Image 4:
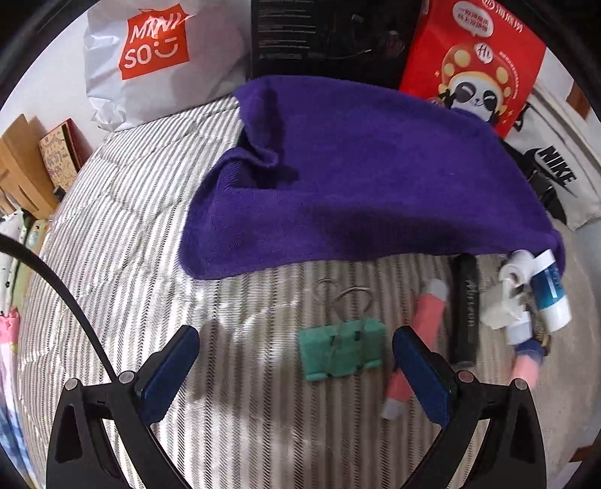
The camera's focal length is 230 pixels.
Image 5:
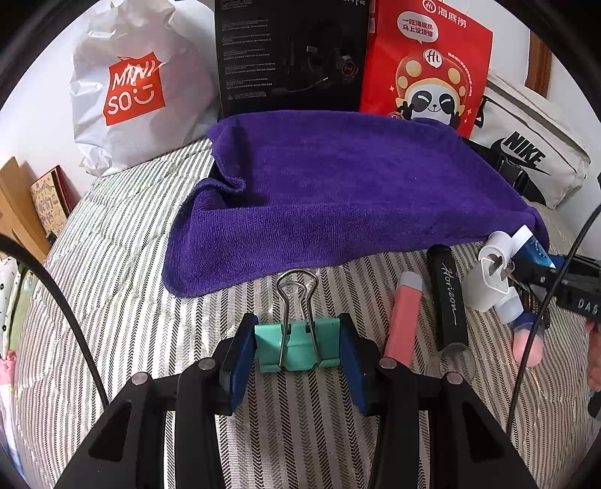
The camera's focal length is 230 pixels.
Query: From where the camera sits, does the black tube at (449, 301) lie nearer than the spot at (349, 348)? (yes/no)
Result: no
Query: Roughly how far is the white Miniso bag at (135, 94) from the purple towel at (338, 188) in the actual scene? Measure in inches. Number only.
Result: 10.1
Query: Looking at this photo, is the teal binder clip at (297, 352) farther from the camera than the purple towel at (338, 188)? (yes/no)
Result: no
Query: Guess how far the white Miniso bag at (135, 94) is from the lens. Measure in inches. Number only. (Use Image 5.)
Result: 6.4
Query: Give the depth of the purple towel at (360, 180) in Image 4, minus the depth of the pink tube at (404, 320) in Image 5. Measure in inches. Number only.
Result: 1.9
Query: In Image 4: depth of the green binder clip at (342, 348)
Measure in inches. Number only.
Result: 4.1
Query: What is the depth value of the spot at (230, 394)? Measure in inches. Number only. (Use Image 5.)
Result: 2.5
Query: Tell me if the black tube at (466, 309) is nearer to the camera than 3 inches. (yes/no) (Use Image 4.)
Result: no
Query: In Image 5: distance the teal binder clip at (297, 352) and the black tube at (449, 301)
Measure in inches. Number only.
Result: 3.9
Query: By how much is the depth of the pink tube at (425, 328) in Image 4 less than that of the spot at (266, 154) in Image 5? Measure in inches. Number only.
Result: 4.9
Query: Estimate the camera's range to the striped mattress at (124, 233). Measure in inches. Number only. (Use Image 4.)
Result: 5.6
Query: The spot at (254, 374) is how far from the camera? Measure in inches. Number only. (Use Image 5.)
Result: 4.2
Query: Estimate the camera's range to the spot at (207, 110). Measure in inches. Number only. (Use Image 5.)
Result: 10.5
